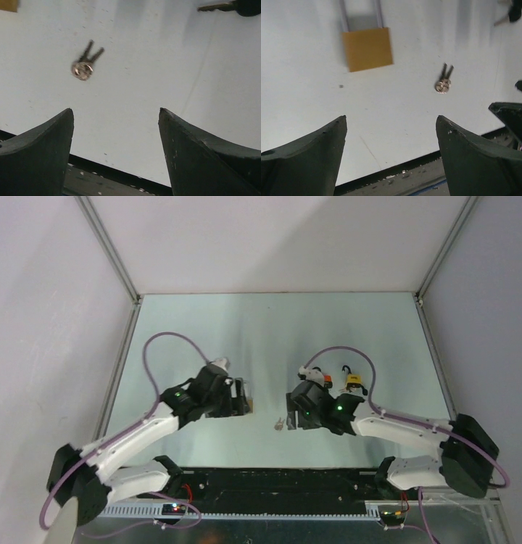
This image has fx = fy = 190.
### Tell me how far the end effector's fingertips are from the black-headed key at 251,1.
14.4 centimetres

